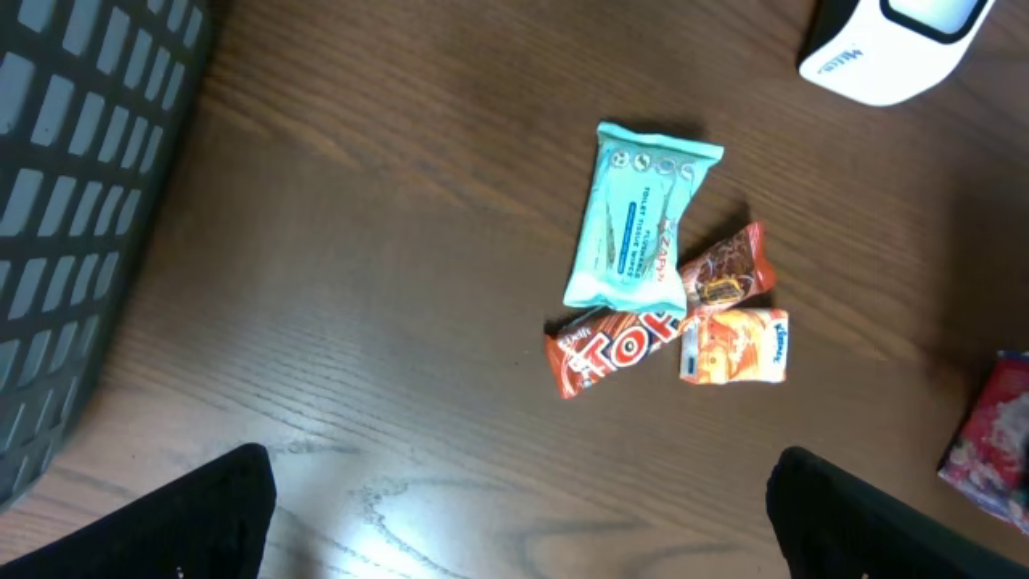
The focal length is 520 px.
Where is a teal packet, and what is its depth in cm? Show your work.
Pixel: (651, 166)
Edge pixels: (625, 311), (661, 136)
Size in pixels = √((661 − 625)² + (311 − 136)²) = 179 px
Physical size ≈ 12.1 cm
Distance = focal length × physical size / size in pixels = 520 × 12.1 / 179 = 35.2 cm
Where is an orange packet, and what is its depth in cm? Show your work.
Pixel: (733, 338)
Edge pixels: (682, 346), (787, 346)
Size in pixels = 787 − 682 = 105 px
Physical size ≈ 7.4 cm
Distance = focal length × physical size / size in pixels = 520 × 7.4 / 105 = 36.6 cm
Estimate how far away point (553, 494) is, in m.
0.388
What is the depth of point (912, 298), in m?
0.431
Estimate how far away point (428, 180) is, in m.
0.357
